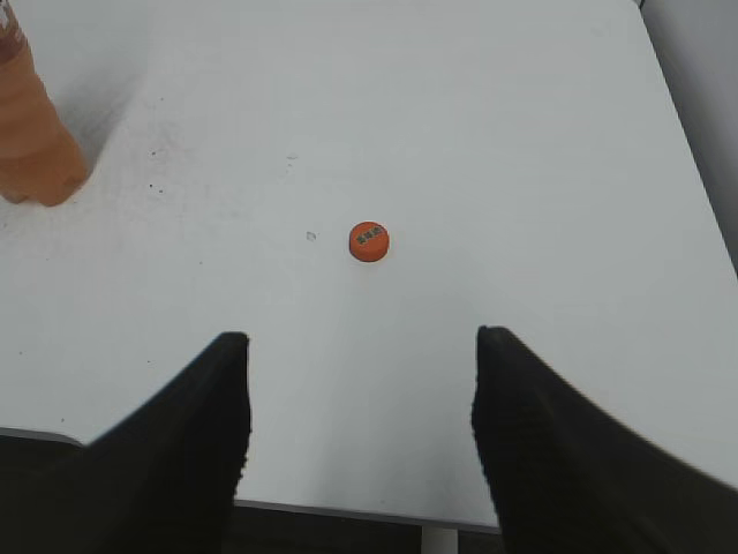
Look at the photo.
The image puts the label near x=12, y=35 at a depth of 33.4 cm.
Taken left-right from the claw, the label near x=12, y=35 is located 20.3 cm to the left.
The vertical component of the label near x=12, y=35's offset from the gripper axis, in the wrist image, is 5.3 cm up.
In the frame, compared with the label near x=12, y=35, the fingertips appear lower.
